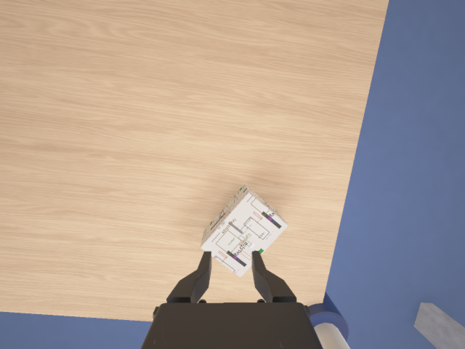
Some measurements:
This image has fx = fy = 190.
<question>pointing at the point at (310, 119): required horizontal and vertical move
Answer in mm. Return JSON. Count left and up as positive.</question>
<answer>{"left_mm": -119, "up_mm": 139}</answer>
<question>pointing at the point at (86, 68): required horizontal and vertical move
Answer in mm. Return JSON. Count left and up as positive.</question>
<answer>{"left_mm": 201, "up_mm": 205}</answer>
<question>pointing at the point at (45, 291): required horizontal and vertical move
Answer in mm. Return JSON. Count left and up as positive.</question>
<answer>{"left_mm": 304, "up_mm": -136}</answer>
